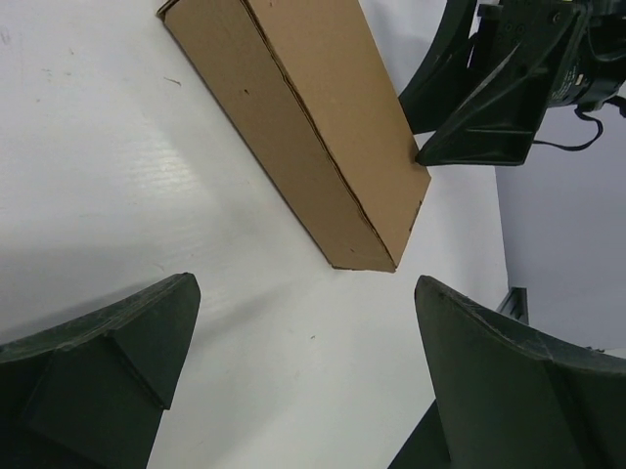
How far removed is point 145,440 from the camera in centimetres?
10.7

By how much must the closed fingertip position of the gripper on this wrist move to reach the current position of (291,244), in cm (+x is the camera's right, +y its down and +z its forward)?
(-1.1, -1.2, 9.3)

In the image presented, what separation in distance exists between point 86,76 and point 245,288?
122mm

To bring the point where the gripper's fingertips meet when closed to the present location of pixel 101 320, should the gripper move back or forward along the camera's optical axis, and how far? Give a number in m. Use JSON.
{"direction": "back", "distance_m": 0.056}

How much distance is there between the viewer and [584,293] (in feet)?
2.092

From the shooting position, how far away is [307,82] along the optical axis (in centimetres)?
17.9

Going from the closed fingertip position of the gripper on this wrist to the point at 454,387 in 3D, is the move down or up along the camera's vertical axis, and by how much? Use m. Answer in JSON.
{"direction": "down", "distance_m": 0.025}

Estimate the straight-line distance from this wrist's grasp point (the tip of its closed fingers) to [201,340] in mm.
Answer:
73

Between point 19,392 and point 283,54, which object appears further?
point 283,54

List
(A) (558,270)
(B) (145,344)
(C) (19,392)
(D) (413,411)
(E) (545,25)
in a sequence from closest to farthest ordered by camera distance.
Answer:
(C) (19,392)
(B) (145,344)
(E) (545,25)
(D) (413,411)
(A) (558,270)

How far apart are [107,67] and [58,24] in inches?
0.81

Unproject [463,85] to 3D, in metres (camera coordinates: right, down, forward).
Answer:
(0.117, -0.122, 0.304)

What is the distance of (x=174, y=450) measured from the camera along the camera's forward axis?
17.3 centimetres

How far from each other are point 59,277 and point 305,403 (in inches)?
6.43

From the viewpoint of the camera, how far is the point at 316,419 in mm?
252

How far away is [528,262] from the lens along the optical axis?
681mm

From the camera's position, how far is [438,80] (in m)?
0.290

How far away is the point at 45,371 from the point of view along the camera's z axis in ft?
0.221

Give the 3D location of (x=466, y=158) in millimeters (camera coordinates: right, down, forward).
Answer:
(105, -56, 270)

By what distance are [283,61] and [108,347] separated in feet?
0.444

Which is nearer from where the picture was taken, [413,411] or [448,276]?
[413,411]

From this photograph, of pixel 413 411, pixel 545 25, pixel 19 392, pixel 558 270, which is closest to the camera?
pixel 19 392

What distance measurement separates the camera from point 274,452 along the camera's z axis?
0.725 feet

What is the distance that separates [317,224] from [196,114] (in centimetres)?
9.4

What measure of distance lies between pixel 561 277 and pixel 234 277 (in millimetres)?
650

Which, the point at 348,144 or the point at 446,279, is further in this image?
the point at 446,279

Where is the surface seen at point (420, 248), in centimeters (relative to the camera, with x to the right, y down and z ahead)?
(10.5, 1.1, 39.2)
